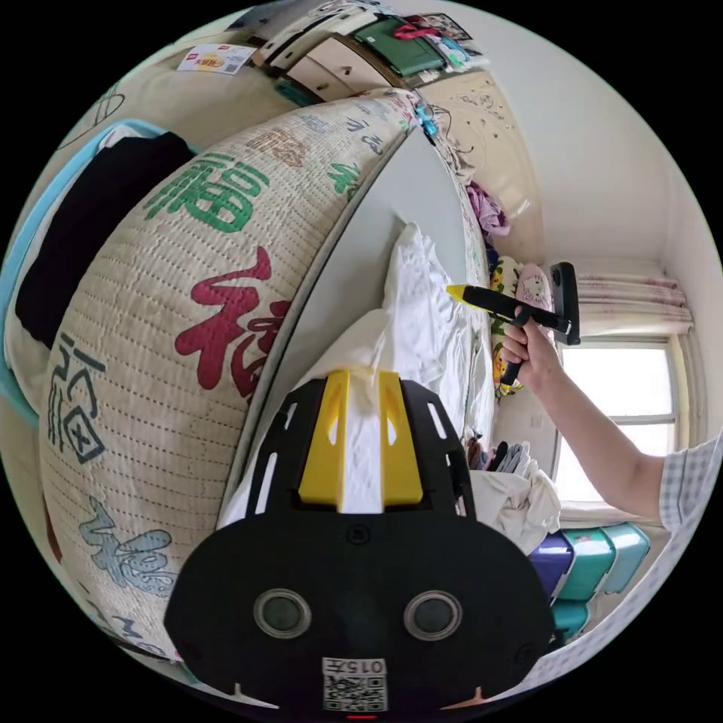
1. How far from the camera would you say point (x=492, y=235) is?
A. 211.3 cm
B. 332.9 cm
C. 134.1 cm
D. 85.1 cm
C
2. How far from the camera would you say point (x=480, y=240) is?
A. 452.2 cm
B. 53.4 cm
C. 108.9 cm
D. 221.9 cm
C
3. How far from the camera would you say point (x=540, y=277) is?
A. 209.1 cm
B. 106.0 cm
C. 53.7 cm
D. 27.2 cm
B
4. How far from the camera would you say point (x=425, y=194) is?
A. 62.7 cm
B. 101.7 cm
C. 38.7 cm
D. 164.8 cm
C
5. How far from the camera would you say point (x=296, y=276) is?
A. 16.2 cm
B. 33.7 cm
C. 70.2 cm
A
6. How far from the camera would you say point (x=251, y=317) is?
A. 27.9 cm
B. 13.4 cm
B
